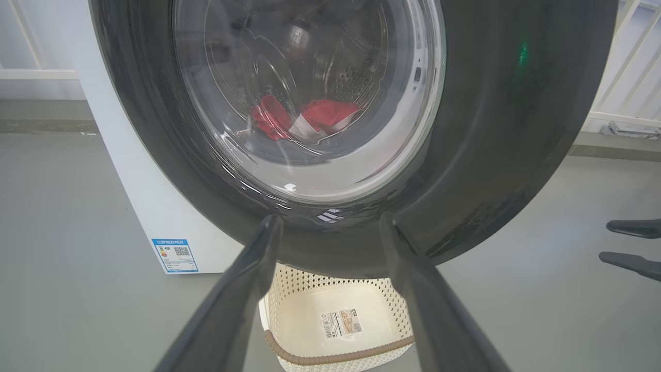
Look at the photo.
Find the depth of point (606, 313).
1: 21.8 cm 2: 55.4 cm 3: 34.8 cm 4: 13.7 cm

2: 55.4 cm

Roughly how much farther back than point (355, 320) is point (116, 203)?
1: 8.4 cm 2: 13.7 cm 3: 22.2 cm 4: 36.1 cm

3: 22.2 cm

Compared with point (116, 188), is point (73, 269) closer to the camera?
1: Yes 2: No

1: Yes

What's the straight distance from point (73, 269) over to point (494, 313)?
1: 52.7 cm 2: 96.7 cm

2: 96.7 cm

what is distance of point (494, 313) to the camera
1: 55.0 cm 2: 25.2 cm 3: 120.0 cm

1: 55.0 cm

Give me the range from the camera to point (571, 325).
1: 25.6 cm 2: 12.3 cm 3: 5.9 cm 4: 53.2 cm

4: 53.2 cm

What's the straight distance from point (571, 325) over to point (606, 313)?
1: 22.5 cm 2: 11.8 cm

2: 11.8 cm

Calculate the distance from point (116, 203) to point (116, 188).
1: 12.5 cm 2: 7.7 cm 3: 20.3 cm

2: 7.7 cm

